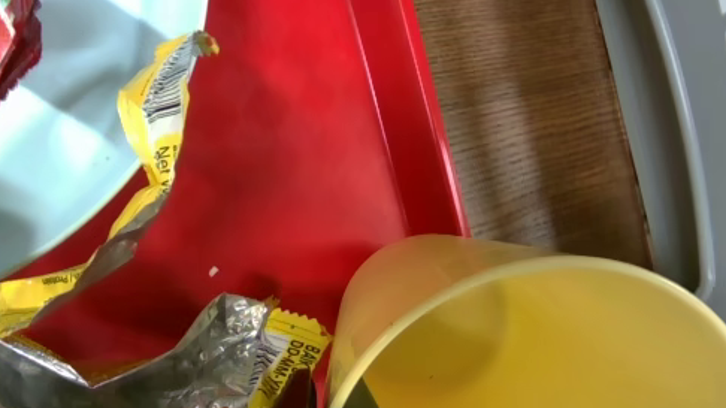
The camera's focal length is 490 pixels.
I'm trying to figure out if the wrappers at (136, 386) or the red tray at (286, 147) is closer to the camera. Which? the wrappers
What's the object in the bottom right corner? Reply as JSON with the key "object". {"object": "yellow cup"}
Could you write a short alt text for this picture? Close-up of a cup and torn, empty wrappers on a tray set on a wooden surface.
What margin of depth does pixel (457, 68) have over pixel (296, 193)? 0.032 m
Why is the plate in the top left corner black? It isn't black; the plate in the top left is pale blue.
